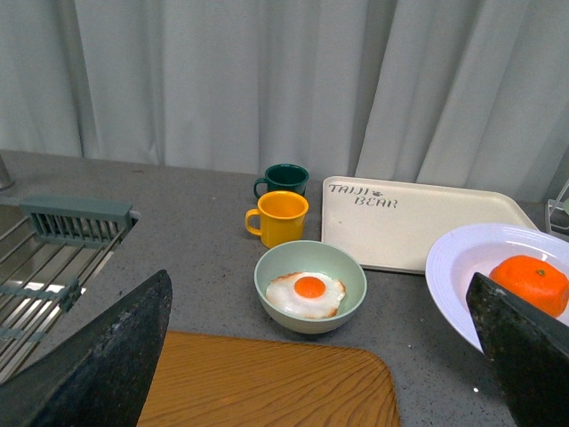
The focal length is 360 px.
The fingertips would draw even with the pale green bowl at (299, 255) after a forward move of 31.4 cm.
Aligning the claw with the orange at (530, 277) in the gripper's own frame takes 26.1 cm to the right and 18.3 cm down.
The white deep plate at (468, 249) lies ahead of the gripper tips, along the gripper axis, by 29.8 cm.
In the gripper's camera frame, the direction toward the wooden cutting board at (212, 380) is down.
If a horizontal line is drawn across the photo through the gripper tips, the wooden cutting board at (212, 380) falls below it.
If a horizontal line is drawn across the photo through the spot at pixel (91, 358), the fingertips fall above it.
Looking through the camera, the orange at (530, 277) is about 38.6 cm away.
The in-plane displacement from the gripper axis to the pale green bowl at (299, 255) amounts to 1.1 cm to the right and 21.8 cm down.
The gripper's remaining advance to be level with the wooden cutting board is 14.8 cm.
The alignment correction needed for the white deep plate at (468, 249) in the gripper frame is 23.1 cm to the right and 19.7 cm down.
